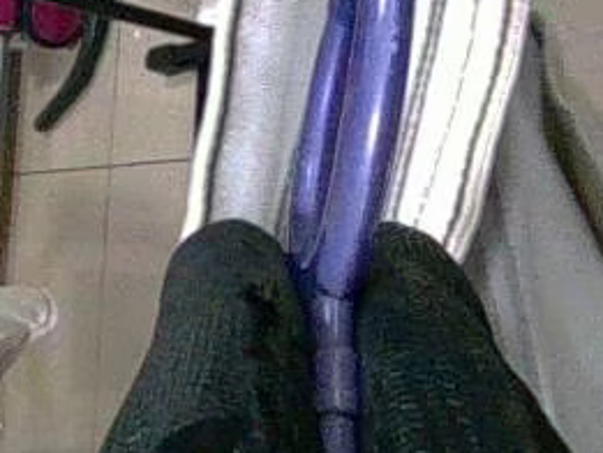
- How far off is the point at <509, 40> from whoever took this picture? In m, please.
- 0.119 meters.
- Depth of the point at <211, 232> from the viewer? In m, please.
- 0.094 meters.
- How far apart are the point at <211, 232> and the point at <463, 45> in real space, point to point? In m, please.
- 0.047 meters.
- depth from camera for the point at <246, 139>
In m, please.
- 0.129 meters.
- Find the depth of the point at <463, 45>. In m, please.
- 0.121 meters.
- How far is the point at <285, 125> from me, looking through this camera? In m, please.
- 0.126 meters.
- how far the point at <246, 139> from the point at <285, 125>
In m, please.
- 0.007 meters.
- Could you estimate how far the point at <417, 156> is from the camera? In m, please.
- 0.121 meters.
